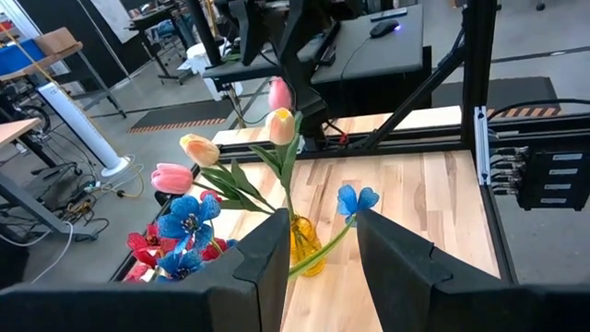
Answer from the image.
How far does the leaf @ (241, 179) sit from the yellow vase @ (306, 244) in centimetres? Number only.
16.6
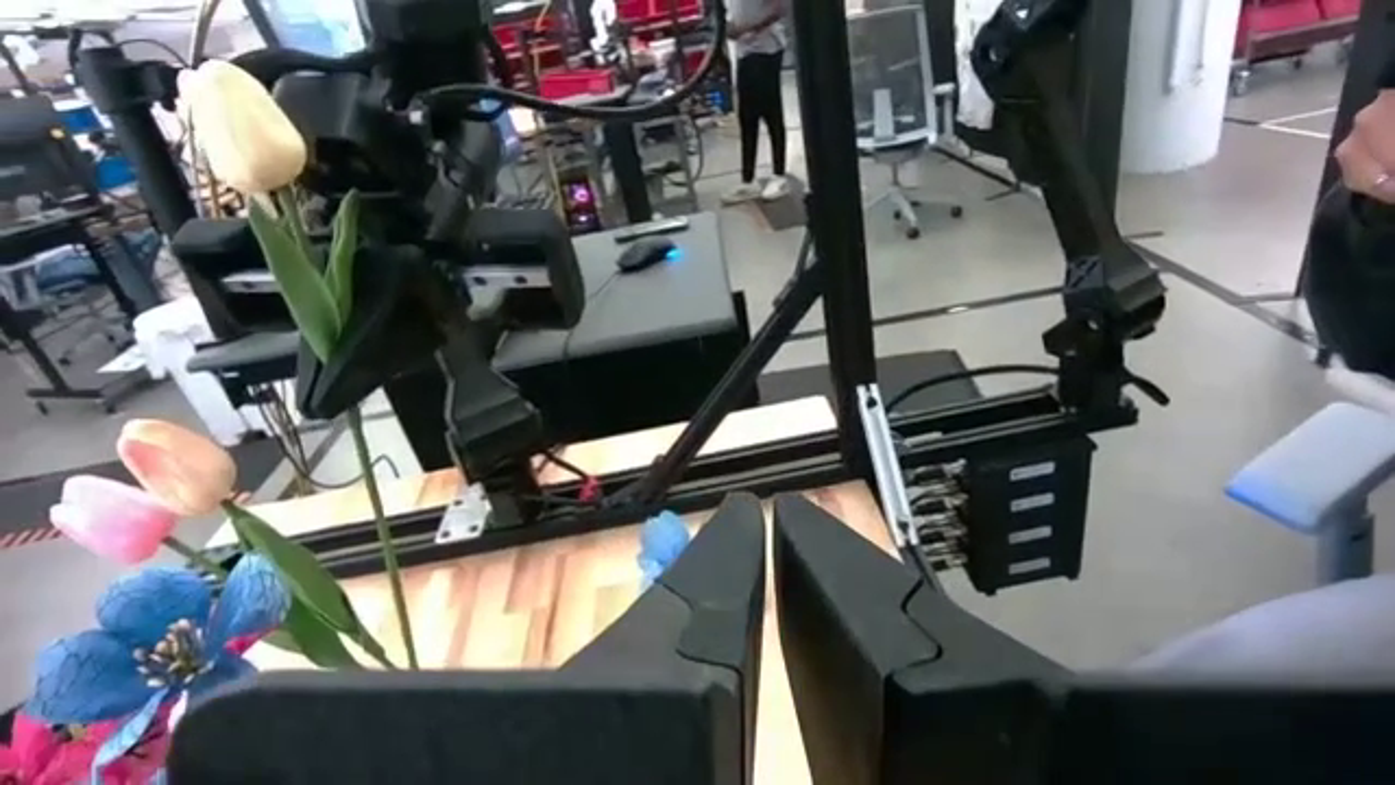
How far does the pink tulip @ (182, 467) sit from the cream tulip @ (249, 140) in centimetres? Number only.
14.0
